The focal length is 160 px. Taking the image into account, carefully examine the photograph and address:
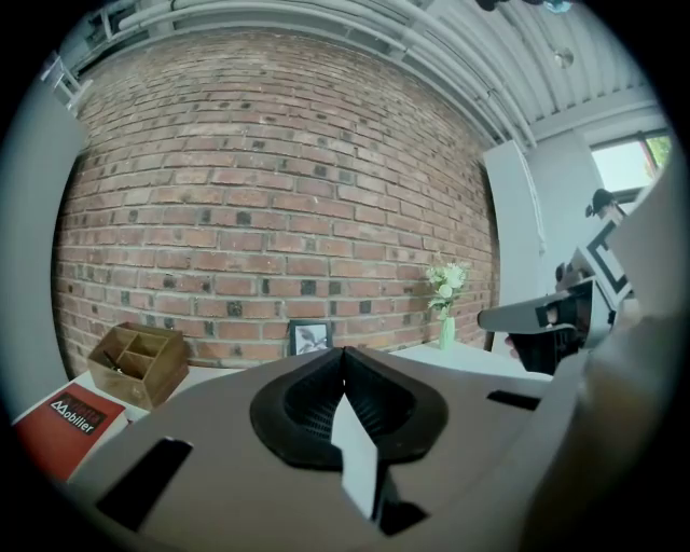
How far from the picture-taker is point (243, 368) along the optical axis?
14.15 inches

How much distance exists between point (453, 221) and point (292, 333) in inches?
32.21

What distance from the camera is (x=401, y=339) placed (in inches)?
21.43

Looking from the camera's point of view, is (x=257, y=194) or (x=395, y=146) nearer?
(x=257, y=194)

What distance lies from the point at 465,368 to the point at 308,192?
697 millimetres

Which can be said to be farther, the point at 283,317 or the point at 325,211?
the point at 325,211

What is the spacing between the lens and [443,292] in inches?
17.39

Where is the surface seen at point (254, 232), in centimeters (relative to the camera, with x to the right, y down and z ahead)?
(-22.3, -10.1, 38.2)

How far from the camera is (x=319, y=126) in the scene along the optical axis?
1.438 feet

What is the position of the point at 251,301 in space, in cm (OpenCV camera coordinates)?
(-22.9, 7.5, 37.8)

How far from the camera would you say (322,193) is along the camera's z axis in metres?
0.446

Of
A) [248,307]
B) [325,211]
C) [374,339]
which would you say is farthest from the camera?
[374,339]

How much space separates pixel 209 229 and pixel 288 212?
0.211m

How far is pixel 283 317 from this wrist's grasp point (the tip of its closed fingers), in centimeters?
34.4

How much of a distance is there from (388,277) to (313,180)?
0.382 meters

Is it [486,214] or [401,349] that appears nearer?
[401,349]

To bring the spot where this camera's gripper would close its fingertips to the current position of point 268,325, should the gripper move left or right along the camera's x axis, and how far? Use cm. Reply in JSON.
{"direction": "left", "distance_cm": 19.8}

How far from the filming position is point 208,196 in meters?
0.333

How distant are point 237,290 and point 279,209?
0.237 metres

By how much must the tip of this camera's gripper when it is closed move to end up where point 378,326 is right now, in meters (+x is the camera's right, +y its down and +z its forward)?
(0.112, 0.125, 0.399)

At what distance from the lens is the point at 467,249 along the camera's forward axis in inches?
28.19

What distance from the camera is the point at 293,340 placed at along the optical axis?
1.261ft

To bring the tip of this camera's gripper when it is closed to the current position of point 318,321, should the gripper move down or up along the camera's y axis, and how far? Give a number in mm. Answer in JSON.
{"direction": "down", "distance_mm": 82}

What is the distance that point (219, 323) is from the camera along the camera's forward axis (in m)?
0.345

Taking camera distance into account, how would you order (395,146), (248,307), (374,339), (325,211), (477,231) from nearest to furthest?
(248,307)
(325,211)
(374,339)
(395,146)
(477,231)

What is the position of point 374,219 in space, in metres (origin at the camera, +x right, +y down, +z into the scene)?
(0.105, -0.170, 0.507)

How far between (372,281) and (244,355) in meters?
0.424
